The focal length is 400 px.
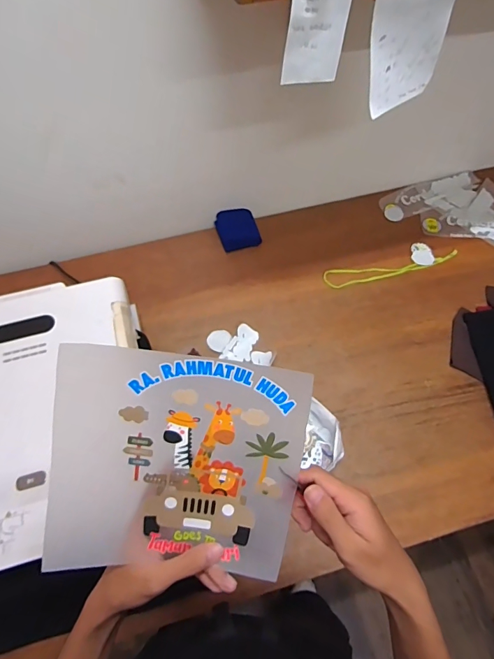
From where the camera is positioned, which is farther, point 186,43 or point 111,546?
point 186,43

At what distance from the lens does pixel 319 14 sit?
50.3cm

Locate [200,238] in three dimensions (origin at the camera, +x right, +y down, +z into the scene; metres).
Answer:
(-0.134, -0.262, 1.158)

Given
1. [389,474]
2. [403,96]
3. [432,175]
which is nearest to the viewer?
[403,96]

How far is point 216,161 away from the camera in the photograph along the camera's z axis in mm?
1069

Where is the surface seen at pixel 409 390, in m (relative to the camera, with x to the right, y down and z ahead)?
(0.370, 0.140, 0.916)

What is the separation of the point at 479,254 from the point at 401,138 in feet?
1.332

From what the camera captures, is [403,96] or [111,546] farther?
[403,96]

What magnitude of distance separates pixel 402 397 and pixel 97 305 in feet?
2.292

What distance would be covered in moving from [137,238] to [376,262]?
669 millimetres

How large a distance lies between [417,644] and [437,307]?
845 millimetres

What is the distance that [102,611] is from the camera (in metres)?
0.350

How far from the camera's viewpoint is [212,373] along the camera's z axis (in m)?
0.326

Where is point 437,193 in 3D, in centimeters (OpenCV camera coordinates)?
(58.2, -41.7, 125.1)

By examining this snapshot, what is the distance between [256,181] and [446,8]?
24.58 inches

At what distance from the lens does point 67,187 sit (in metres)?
0.928

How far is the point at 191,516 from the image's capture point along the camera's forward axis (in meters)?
0.356

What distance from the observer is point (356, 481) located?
81.9cm

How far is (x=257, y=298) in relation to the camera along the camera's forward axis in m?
1.049

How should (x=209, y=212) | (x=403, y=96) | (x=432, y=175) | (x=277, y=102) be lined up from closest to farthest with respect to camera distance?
(x=403, y=96)
(x=277, y=102)
(x=209, y=212)
(x=432, y=175)

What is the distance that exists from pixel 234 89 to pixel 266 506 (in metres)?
0.946

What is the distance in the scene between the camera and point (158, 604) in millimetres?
680

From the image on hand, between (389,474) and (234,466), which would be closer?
(234,466)
